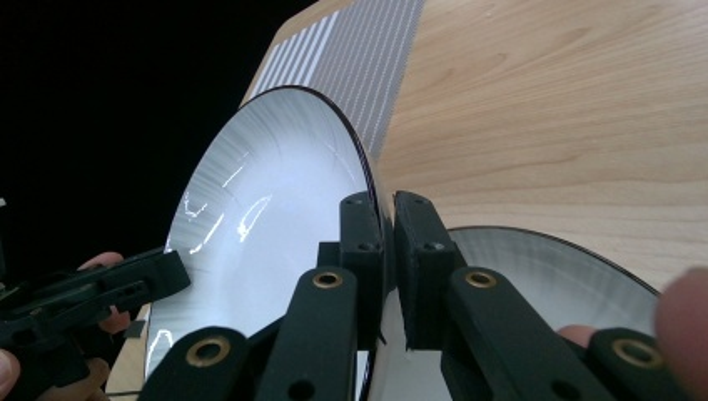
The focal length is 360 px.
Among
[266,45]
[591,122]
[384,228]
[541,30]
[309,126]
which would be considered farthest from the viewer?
[266,45]

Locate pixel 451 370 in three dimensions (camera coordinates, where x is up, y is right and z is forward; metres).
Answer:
(-0.033, 0.019, 0.071)

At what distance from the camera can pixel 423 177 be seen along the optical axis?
0.256 metres

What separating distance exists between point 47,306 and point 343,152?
0.566 feet

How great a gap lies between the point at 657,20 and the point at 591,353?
0.751 feet

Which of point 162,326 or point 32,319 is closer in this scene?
point 32,319

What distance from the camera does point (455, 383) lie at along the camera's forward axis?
0.226 feet

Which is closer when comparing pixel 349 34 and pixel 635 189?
pixel 635 189

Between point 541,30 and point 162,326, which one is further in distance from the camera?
point 541,30

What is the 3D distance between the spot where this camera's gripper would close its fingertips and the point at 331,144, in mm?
54

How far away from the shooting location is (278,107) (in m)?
0.171

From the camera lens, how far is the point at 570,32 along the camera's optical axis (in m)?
0.232

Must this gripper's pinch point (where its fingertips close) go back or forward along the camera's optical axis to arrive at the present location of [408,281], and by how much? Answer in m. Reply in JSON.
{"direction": "back", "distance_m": 0.034}

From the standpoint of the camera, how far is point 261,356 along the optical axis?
0.203ft

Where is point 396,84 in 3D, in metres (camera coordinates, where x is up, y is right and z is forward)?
(0.104, 0.039, 0.327)

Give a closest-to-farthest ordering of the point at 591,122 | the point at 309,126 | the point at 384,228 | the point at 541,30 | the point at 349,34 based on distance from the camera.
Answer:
the point at 384,228 → the point at 309,126 → the point at 591,122 → the point at 541,30 → the point at 349,34

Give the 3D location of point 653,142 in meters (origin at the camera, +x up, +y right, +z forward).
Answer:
(0.027, 0.144, 0.172)

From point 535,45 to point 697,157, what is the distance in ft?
0.412

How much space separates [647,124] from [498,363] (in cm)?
18.8

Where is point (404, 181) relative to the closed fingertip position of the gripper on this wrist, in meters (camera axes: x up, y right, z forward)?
(0.020, 0.029, 0.153)

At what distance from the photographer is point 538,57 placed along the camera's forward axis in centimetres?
23.9

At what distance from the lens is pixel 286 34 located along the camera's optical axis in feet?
1.919

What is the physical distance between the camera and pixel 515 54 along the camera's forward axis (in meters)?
0.254

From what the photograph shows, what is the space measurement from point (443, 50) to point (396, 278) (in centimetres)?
27.0

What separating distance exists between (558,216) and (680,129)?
6.5cm

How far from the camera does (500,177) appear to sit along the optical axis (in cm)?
21.6

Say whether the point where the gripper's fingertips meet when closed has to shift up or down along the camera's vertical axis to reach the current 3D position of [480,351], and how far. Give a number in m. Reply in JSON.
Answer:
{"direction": "down", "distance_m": 0.017}
